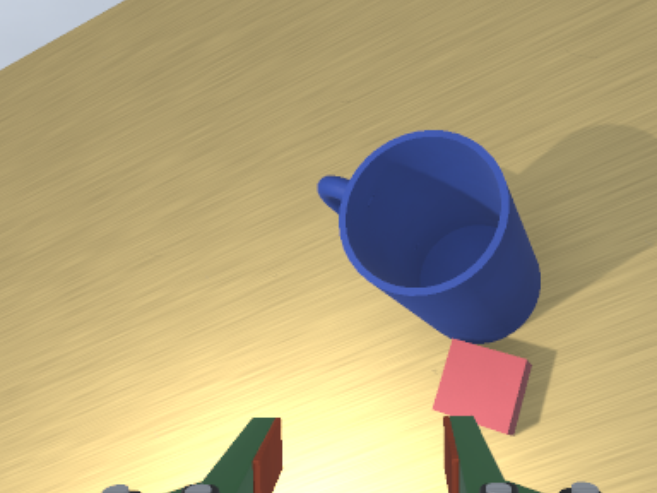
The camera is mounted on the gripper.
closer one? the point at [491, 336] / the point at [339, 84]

The point at [491, 336].

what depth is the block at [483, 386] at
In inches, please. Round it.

12in.

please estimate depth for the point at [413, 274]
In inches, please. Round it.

13in.

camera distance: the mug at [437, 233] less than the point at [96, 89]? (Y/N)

Y.

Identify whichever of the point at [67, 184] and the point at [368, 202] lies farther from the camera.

The point at [67, 184].

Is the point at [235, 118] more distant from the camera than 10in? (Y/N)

Y.

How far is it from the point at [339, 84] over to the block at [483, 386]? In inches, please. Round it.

9in.

